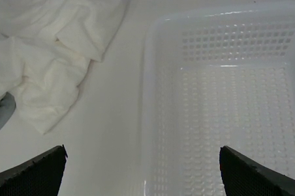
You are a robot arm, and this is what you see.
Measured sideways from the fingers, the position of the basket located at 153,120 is 1.3 centimetres to the right.
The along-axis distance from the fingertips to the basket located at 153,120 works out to 12.8 centimetres.
